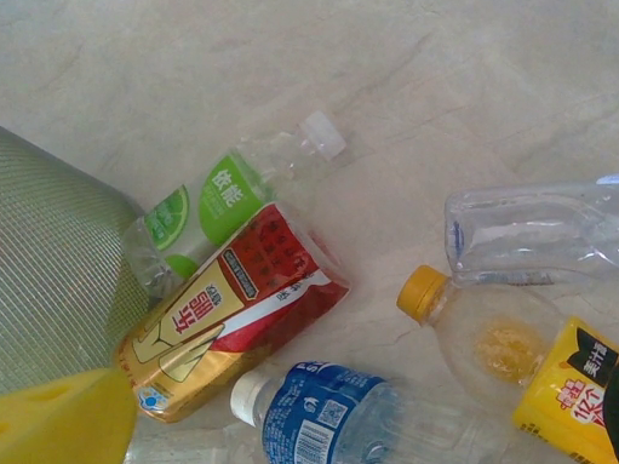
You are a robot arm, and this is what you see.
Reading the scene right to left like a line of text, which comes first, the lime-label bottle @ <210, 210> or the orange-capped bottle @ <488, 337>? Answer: The orange-capped bottle.
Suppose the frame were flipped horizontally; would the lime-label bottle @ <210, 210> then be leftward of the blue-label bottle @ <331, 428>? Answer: No.
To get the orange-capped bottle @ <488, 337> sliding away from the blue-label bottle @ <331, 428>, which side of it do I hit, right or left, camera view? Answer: Left.
